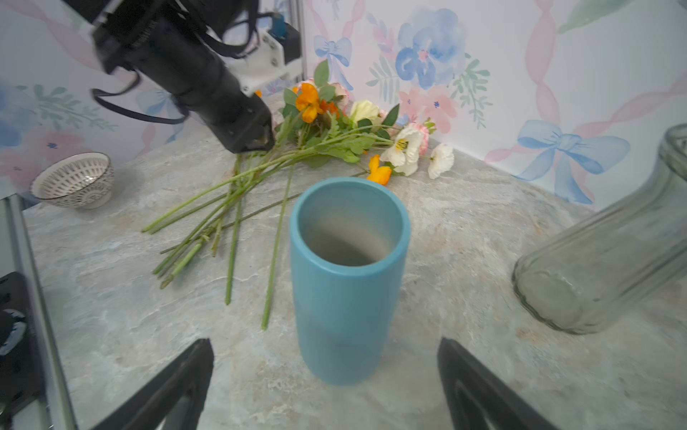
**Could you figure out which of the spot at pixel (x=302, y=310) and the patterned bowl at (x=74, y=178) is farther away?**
the patterned bowl at (x=74, y=178)

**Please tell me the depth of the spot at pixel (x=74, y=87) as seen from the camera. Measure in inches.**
around 17.8 in

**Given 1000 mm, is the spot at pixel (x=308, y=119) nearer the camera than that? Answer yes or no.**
yes

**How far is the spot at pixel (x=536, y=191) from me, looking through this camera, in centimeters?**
around 45.2 cm

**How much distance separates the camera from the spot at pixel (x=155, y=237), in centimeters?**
around 40.3 cm

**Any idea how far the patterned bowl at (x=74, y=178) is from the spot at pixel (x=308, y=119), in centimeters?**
around 45.3 cm

